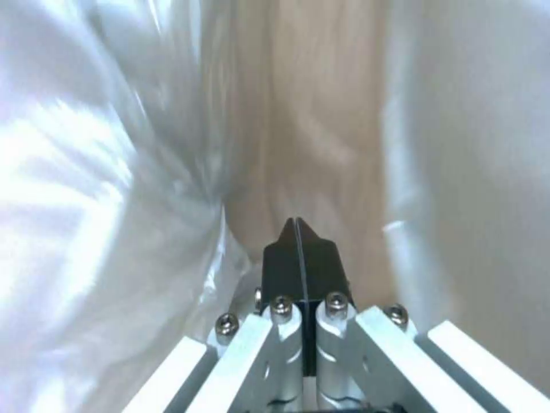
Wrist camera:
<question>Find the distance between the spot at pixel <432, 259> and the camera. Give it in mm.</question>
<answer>Roughly 249 mm</answer>
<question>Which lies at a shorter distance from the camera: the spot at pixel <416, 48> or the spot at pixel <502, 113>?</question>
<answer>The spot at pixel <502, 113></answer>
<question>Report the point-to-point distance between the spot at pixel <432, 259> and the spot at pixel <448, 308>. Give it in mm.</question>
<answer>Roughly 33 mm</answer>
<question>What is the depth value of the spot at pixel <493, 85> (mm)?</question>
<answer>Roughly 202 mm</answer>
